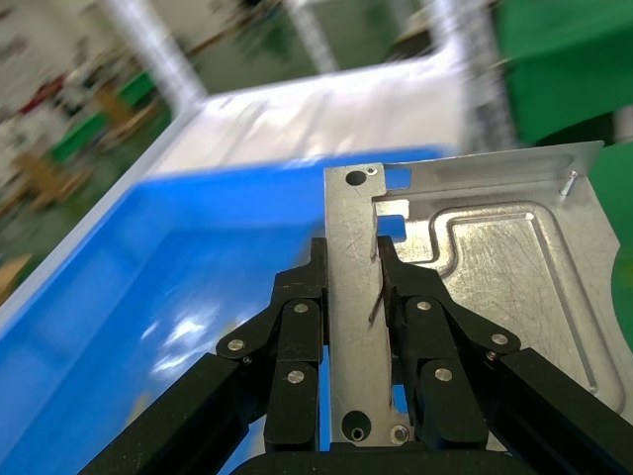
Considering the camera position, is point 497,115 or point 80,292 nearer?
point 80,292

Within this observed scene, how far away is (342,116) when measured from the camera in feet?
1.938

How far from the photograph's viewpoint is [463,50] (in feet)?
1.932

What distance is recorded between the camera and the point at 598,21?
1.094 meters

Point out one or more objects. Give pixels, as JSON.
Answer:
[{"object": "plate", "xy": [497, 267]}]

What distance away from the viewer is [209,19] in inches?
227.25

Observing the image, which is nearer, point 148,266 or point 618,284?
point 148,266

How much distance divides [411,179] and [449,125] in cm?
33.1

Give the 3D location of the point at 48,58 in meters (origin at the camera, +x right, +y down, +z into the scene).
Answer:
(-2.988, -1.997, 4.841)

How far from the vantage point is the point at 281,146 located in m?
0.594

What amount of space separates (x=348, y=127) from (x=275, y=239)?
0.220m

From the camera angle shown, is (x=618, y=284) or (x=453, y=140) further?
(x=618, y=284)

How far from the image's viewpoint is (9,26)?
4598 millimetres

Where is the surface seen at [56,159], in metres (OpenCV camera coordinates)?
(-2.289, -0.685, 3.818)

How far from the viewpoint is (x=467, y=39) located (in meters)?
0.589

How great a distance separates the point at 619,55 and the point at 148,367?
1.315m

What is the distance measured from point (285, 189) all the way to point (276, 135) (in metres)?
0.232

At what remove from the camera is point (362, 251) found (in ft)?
0.514
